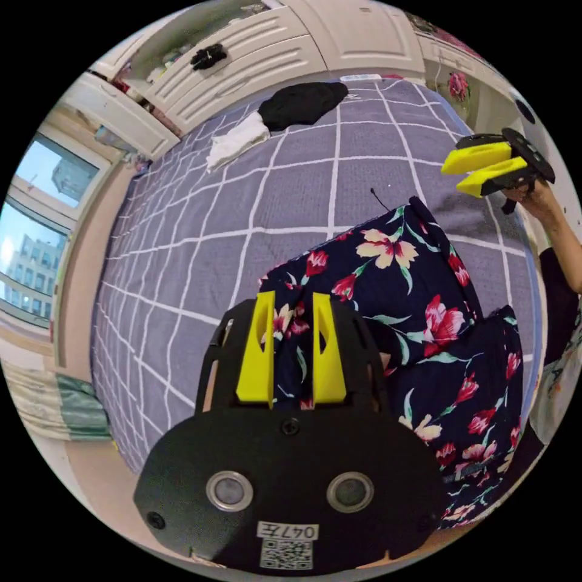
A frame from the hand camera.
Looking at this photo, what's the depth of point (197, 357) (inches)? 11.7 inches
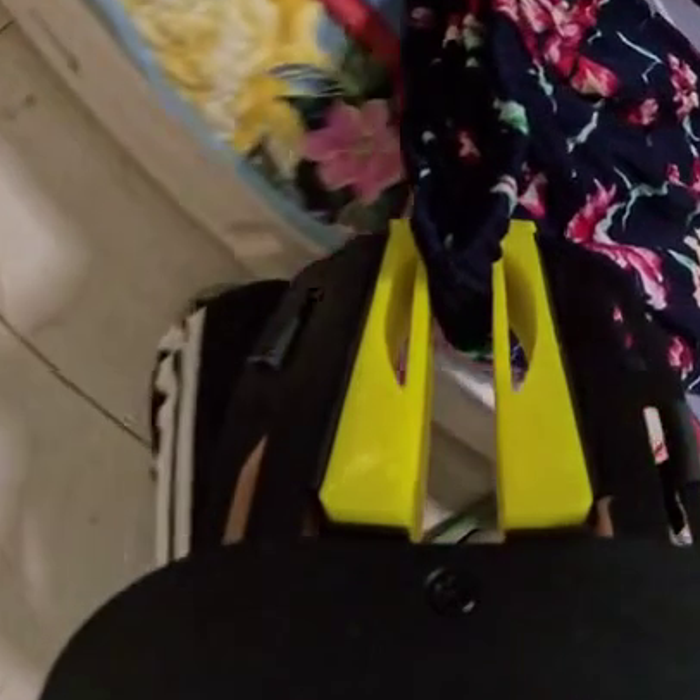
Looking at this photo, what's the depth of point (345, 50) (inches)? 8.6 inches
